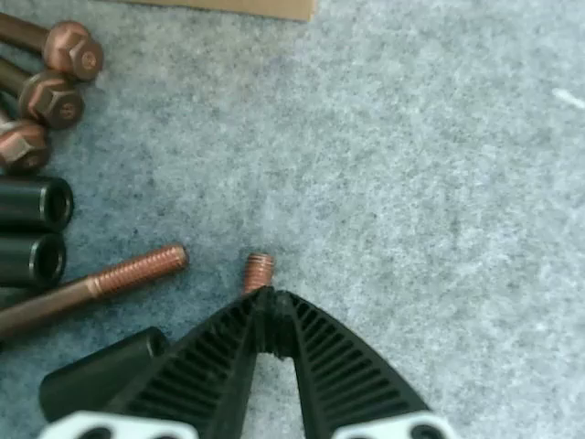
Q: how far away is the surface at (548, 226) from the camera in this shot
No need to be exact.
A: The camera is 14cm from the surface at (548, 226).
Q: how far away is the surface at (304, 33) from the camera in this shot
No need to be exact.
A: The camera is 15cm from the surface at (304, 33).
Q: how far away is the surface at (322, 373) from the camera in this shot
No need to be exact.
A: The camera is 9cm from the surface at (322, 373).
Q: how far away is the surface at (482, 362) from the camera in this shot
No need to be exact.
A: The camera is 14cm from the surface at (482, 362).
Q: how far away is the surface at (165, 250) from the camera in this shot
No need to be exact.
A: The camera is 13cm from the surface at (165, 250).
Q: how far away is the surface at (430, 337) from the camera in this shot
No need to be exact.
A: The camera is 14cm from the surface at (430, 337).
